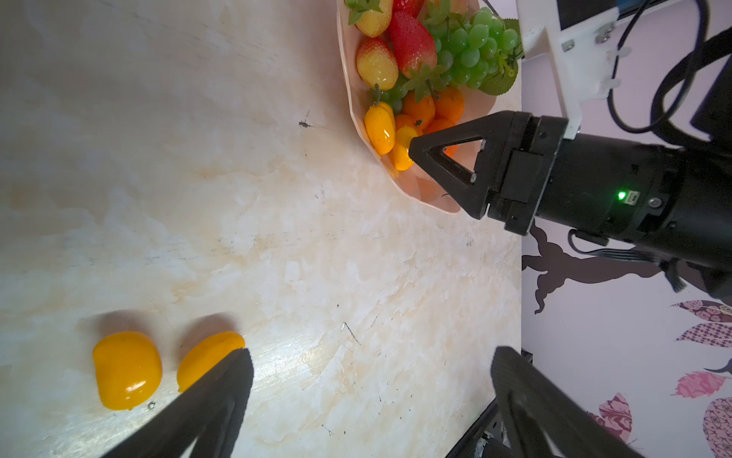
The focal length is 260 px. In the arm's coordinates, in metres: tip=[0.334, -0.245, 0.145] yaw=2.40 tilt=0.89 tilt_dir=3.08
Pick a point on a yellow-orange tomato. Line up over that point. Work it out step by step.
Yellow-orange tomato: pixel (126, 355)
Spot straight below the gripper: (247, 299)
Error right in the picture ~ -0.065 m
Error up in the picture ~ -0.013 m
Picture right, in the arm's axes = (cos(yaw), sin(yaw)) = (cos(2.40), sin(2.40)) = (-0.737, 0.675)
Picture up, in the arm's axes = (-sin(yaw), cos(yaw)) = (-0.675, -0.737)
Move = error right * picture right + error up * picture up = -0.065 * (-0.737, 0.675) + (-0.013) * (-0.675, -0.737) = (0.057, -0.034) m
Goal = tip + move = (0.334, -0.245) + (0.057, -0.034) = (0.391, -0.279) m
Distance to move = sqrt(0.057**2 + (-0.034)**2) = 0.066 m
Lined up to begin with (within 0.02 m)? 0.066 >= 0.02, so no
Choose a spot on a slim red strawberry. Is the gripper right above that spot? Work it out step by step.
Slim red strawberry: pixel (413, 40)
Spot straight below the gripper: (247, 299)
Error right in the picture ~ 0.113 m
Error up in the picture ~ 0.204 m
Picture right, in the arm's axes = (cos(yaw), sin(yaw)) = (cos(2.40), sin(2.40)) = (-0.737, 0.675)
Picture up, in the arm's axes = (-sin(yaw), cos(yaw)) = (-0.675, -0.737)
Move = error right * picture right + error up * picture up = 0.113 * (-0.737, 0.675) + 0.204 * (-0.675, -0.737) = (-0.221, -0.074) m
Goal = tip + move = (0.334, -0.245) + (-0.221, -0.074) = (0.113, -0.319) m
Distance to move = sqrt((-0.221)**2 + (-0.074)**2) = 0.233 m
Lined up (within 0.02 m)? 0.233 >= 0.02, so no
